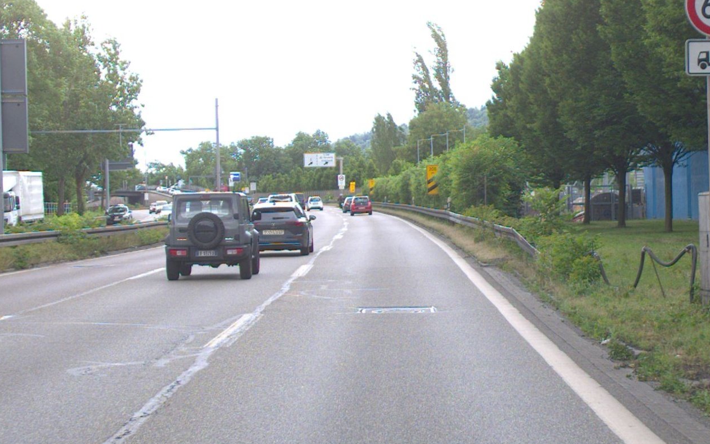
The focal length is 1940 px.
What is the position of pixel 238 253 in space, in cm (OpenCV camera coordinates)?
(-217, 58, 3602)

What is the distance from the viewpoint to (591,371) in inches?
691

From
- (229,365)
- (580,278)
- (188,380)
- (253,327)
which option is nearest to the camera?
(188,380)

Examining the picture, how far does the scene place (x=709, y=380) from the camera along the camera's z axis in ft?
53.2

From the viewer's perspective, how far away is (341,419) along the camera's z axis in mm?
13574

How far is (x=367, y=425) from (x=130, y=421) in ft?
5.47

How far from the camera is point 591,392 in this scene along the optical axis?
15.6 m

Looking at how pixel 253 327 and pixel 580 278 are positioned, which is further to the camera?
pixel 580 278

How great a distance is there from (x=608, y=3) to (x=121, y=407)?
52.9 meters

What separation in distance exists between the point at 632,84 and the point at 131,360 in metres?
48.0

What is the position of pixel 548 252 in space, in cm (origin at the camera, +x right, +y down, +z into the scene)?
(366, 57, 3649)

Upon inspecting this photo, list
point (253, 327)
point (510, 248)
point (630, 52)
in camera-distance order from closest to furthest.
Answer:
point (253, 327) → point (510, 248) → point (630, 52)

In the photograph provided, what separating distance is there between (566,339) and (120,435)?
944 cm

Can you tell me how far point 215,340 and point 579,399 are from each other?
7.11 meters

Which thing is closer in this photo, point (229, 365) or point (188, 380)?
point (188, 380)

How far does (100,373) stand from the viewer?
56.8 feet

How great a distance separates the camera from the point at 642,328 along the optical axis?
21.7 meters

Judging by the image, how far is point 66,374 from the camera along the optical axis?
17.2 m

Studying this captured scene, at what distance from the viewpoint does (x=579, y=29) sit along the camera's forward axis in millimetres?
66616

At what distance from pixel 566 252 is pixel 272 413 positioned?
1928cm

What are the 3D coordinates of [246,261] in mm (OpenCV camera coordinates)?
(-2037, 743, 36461)

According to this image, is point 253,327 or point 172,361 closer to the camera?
point 172,361

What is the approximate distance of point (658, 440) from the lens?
12576mm
